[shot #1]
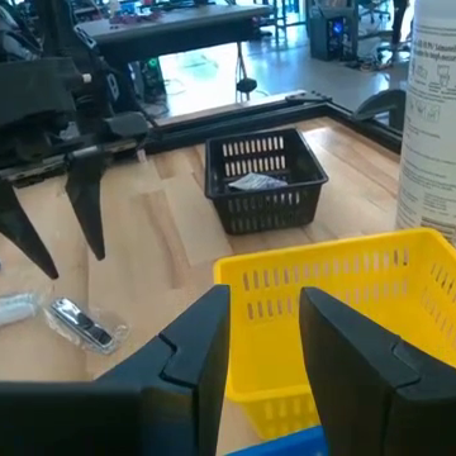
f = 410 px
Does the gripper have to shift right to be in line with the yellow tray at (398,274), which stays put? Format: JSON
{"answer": true}
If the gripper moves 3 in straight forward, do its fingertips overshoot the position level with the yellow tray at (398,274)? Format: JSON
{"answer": false}
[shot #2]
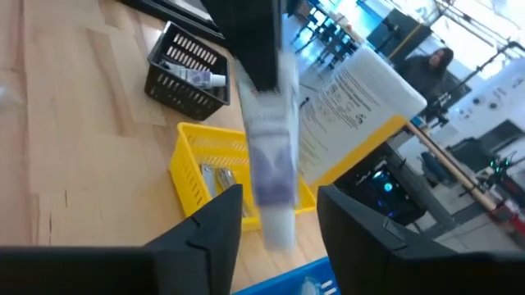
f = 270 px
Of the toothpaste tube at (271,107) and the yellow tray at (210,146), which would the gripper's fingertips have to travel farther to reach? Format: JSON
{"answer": "yellow tray"}
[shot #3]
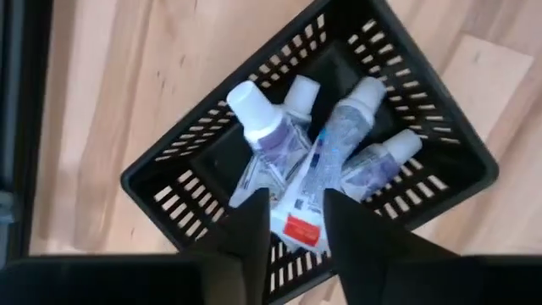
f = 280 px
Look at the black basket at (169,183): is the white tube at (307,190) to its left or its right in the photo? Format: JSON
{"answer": "right"}
